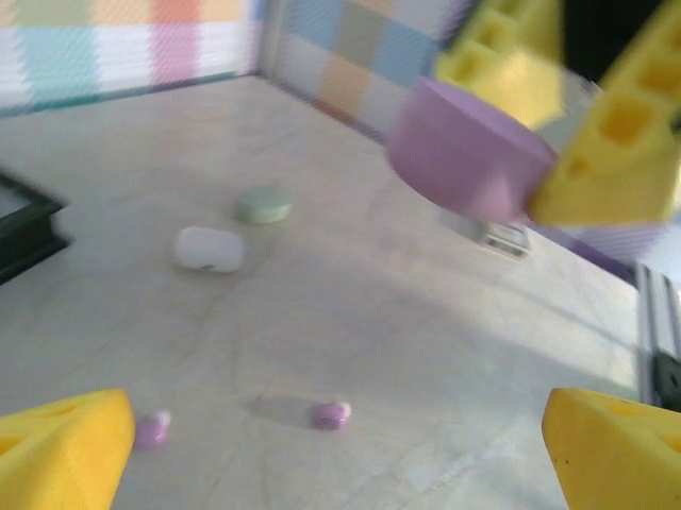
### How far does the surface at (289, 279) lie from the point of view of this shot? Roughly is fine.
About 39 centimeters.

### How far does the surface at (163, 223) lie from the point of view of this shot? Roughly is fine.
About 40 centimeters.

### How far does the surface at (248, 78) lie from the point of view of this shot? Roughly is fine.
About 75 centimeters.

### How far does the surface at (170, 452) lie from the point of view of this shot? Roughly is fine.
About 25 centimeters.

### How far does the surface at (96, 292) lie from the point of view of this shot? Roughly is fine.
About 32 centimeters.

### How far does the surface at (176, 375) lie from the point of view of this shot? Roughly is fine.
About 29 centimeters.

